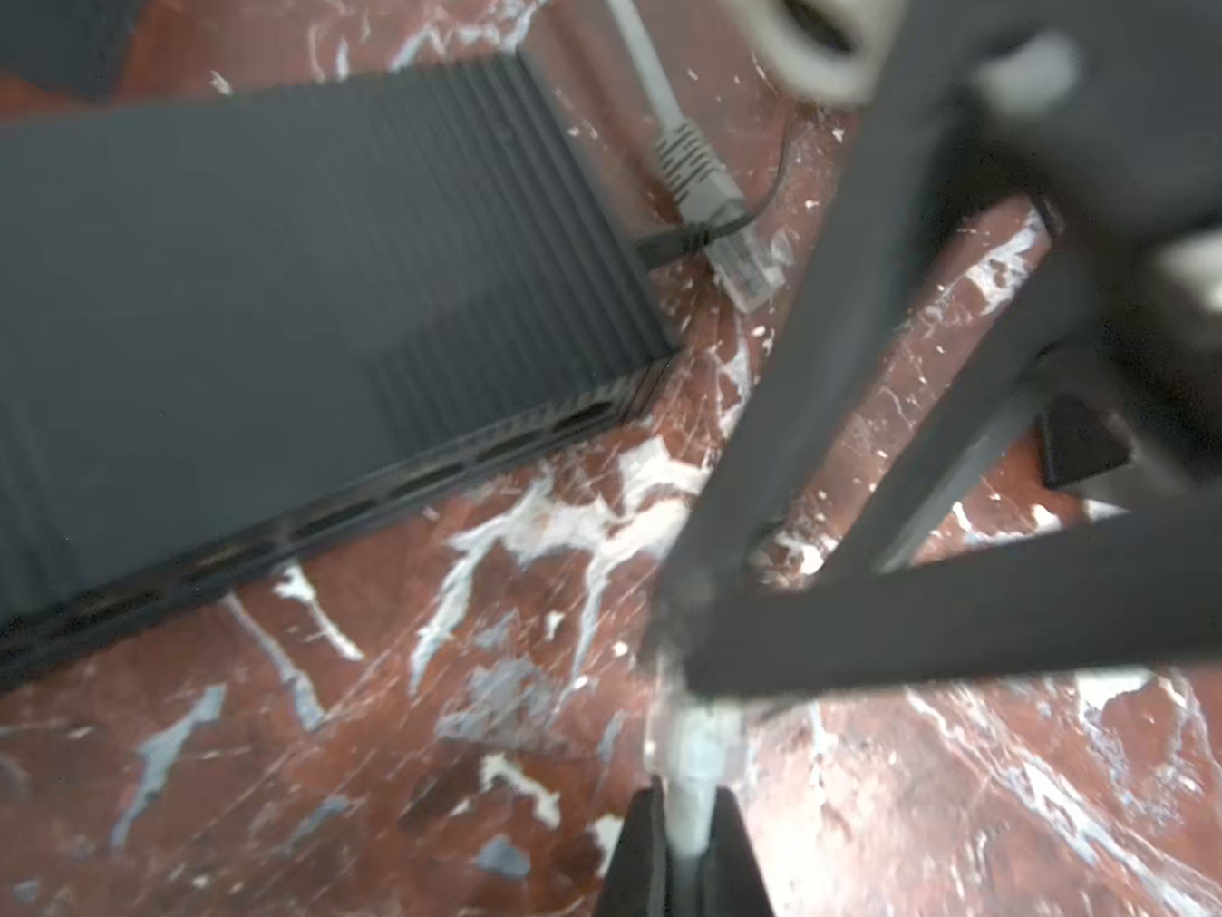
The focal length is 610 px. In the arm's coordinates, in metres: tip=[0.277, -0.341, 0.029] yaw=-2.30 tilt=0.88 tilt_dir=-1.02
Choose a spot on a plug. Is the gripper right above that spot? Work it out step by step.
Plug: pixel (690, 736)
Going straight down, the gripper lands at: (643, 813)
Error right in the image ≈ -0.005 m (as if seen from straight overhead; perspective puts the point's pixel right of the landing spot)
Error up in the image ≈ 0.013 m
Image right, in the arm's axes = (cos(yaw), sin(yaw)) = (cos(-2.30), sin(-2.30)) = (-0.666, -0.746)
Image up, in the arm's axes = (-sin(yaw), cos(yaw)) = (0.746, -0.666)
Move = error right · image right + error up · image up = -0.005 · (-0.666, -0.746) + 0.013 · (0.746, -0.666) = (0.013, -0.005) m
Goal = tip + move = (0.277, -0.341) + (0.013, -0.005) = (0.290, -0.346) m
Distance to move = √(0.013² + (-0.005)²) = 0.014 m
Lined up (within 0.02 m)? 0.014 < 0.02, so yes
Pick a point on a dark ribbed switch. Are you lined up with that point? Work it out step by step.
Dark ribbed switch: pixel (196, 311)
Going straight down, the gripper lands at: (643, 813)
Error right in the image ≈ -0.076 m
Error up in the image ≈ 0.067 m
Image right, in the arm's axes = (cos(yaw), sin(yaw)) = (cos(-2.30), sin(-2.30)) = (-0.666, -0.746)
Image up, in the arm's axes = (-sin(yaw), cos(yaw)) = (0.746, -0.666)
Move = error right · image right + error up · image up = -0.076 · (-0.666, -0.746) + 0.067 · (0.746, -0.666) = (0.101, 0.012) m
Goal = tip + move = (0.277, -0.341) + (0.101, 0.012) = (0.378, -0.329) m
Distance to move = √(0.101² + 0.012²) = 0.102 m
Lined up (within 0.02 m)? 0.102 ≥ 0.02, so no
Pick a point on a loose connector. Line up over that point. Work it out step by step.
Loose connector: pixel (746, 264)
Going straight down, the gripper lands at: (643, 813)
Error right in the image ≈ 0.018 m
Error up in the image ≈ 0.109 m
Image right, in the arm's axes = (cos(yaw), sin(yaw)) = (cos(-2.30), sin(-2.30)) = (-0.666, -0.746)
Image up, in the arm's axes = (-sin(yaw), cos(yaw)) = (0.746, -0.666)
Move = error right · image right + error up · image up = 0.018 · (-0.666, -0.746) + 0.109 · (0.746, -0.666) = (0.069, -0.086) m
Goal = tip + move = (0.277, -0.341) + (0.069, -0.086) = (0.346, -0.427) m
Distance to move = √(0.069² + (-0.086)²) = 0.110 m
Lined up to begin with (within 0.02 m)? 0.110 ≥ 0.02, so no
